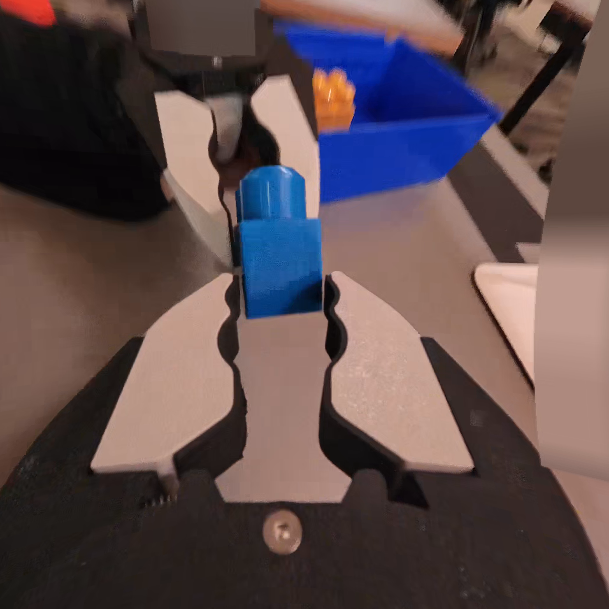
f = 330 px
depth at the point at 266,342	28.1 cm
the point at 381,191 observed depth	44.6 cm
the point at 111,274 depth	27.4 cm
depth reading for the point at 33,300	24.4 cm
